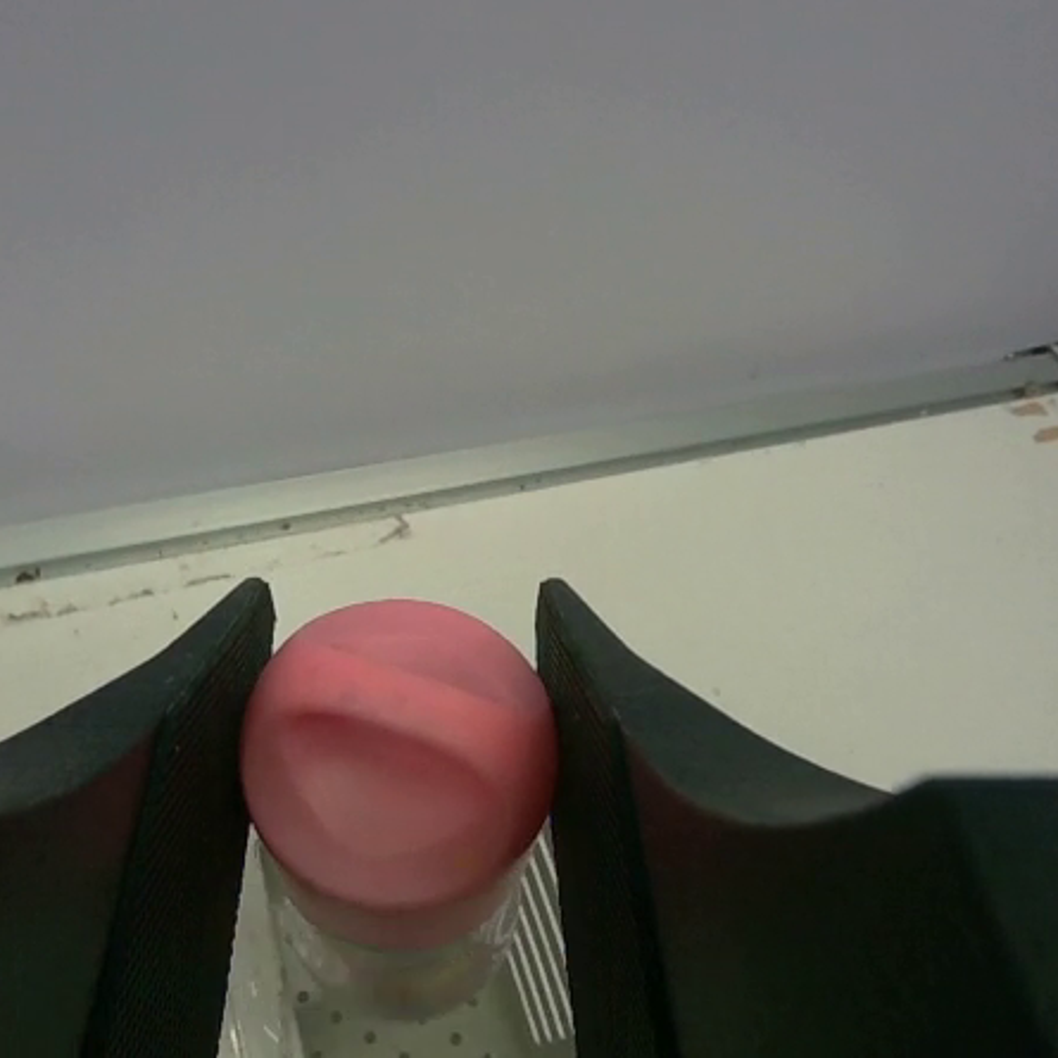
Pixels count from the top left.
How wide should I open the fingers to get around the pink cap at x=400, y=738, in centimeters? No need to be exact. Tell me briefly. Side to side, the width of the pink cap at x=400, y=738 is about 4 centimeters.
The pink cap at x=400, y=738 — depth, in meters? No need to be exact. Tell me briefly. Seen from the camera, the pink cap at x=400, y=738 lies at a depth of 0.11 meters.
